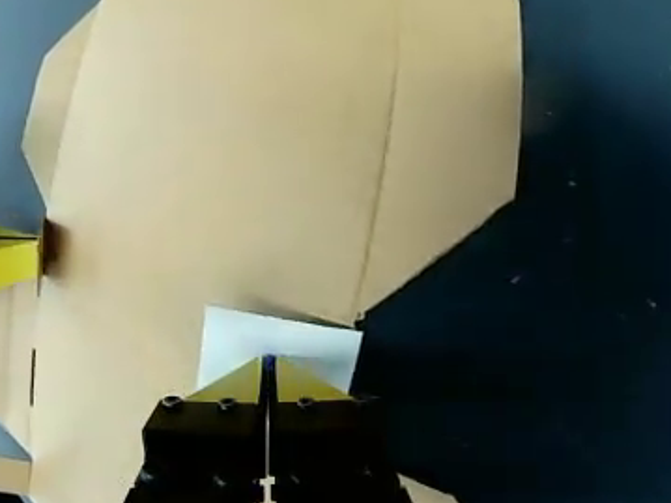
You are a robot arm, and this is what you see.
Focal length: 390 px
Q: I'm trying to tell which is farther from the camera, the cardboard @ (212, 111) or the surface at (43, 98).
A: surface at (43, 98)
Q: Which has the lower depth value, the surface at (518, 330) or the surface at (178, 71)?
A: surface at (518, 330)
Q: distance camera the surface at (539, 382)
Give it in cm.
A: 8.8
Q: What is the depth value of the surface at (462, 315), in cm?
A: 9.7
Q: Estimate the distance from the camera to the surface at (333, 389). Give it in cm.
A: 9.1
